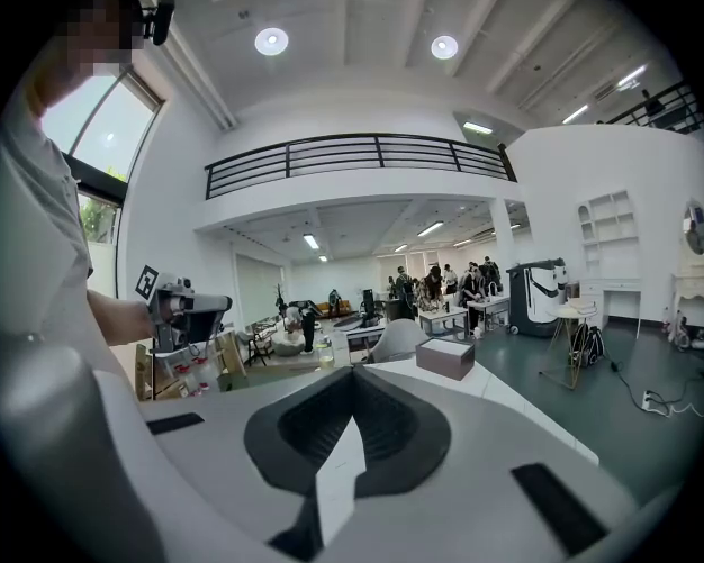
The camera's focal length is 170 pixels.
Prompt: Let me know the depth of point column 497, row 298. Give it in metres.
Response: It's roughly 2.55 m from the lens.

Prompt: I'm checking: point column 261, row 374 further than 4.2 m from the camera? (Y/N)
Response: N

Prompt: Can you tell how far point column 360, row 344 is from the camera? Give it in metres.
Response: Roughly 2.54 m from the viewpoint.

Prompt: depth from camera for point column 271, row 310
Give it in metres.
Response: Approximately 5.28 m.

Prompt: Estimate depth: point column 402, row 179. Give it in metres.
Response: I'd say 2.27 m.

